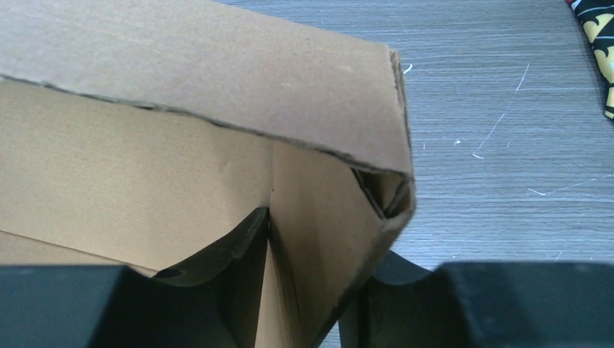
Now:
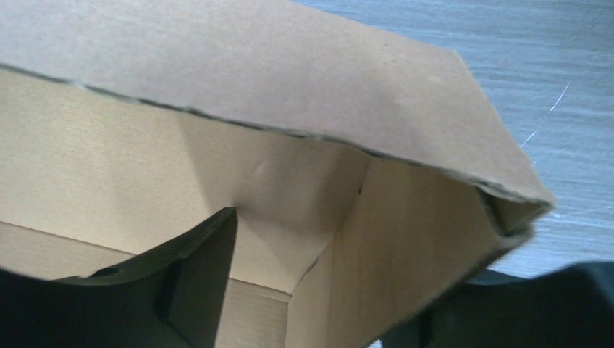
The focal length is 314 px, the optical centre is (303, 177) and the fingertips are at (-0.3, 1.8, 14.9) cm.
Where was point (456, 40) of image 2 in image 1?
[412, 35]
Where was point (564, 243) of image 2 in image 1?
[555, 222]
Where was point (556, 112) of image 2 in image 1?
[522, 91]
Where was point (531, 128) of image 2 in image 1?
[500, 110]
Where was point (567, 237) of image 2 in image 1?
[558, 215]
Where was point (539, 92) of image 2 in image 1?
[501, 75]
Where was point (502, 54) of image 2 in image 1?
[458, 43]
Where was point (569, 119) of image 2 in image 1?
[536, 97]
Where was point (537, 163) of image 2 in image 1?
[512, 143]
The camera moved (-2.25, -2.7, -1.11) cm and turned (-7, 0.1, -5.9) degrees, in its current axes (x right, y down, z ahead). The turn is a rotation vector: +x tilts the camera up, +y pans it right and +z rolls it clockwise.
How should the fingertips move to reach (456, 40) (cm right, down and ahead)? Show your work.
In image 1: (412, 35)
Lens distortion: small
With the camera's turn undone = (412, 35) rotated by (7, -0.1, 5.9) degrees = (435, -1)
Disparity in y = -1 - 40 = -41 px
Pixels from centre = -1 - 177 = -178 px
Depth = (focal length * move down - pixels from centre * move ahead) / disparity = (314 * (-2.7) - (-178) * (-1.11)) / (-41) = (-847.8 - 197.58) / (-41) = -1045.38 / (-41) = 25.5 cm
Right of the camera ~ 12.7 cm
Down from the camera ~ -11.3 cm
Offset = (right, down, depth) - fingertips = (12.7, -11.3, 25.5) - (-0.3, 1.8, 14.9) = (13.0, -13.1, 10.6) cm
Would the fingertips close on that exact spot? no
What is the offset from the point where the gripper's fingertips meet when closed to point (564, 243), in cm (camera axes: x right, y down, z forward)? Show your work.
In image 1: (555, 222)
Lens distortion: small
With the camera's turn undone = (555, 222) rotated by (7, -0.1, 5.9) degrees = (546, 208)
Disparity in y = 208 - 243 = -35 px
Pixels from centre = 208 - 177 = 31 px
Depth = (focal length * move down - pixels from centre * move ahead) / disparity = (314 * (-2.7) - 31 * (-1.11)) / (-35) = (-847.8 - (-34.41)) / (-35) = -813.39 / (-35) = 23.2 cm
Right of the camera ~ 19.6 cm
Down from the camera ~ 5.0 cm
Offset = (right, down, depth) - fingertips = (19.6, 5.0, 23.2) - (-0.3, 1.8, 14.9) = (19.9, 3.2, 8.3) cm
Would the fingertips close on that exact spot? no
